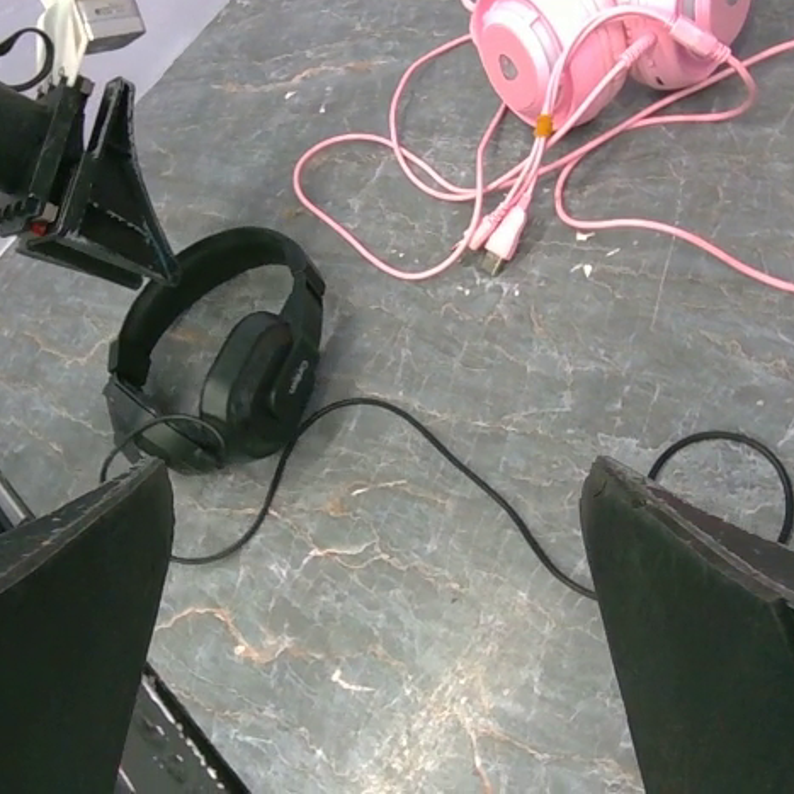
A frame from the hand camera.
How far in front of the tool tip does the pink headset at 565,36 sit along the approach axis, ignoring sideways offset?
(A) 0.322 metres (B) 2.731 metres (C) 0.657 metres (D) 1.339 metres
(A)
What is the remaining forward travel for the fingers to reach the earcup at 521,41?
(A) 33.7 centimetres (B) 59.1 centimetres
(A)
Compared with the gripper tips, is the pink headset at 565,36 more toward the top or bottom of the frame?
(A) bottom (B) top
(B)
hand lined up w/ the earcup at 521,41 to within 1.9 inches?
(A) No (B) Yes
(A)
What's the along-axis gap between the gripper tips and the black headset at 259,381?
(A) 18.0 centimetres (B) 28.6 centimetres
(A)
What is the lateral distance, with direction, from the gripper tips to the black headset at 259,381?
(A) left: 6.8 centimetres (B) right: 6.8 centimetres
(A)
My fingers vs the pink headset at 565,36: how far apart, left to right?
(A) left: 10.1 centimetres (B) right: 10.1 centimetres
(B)
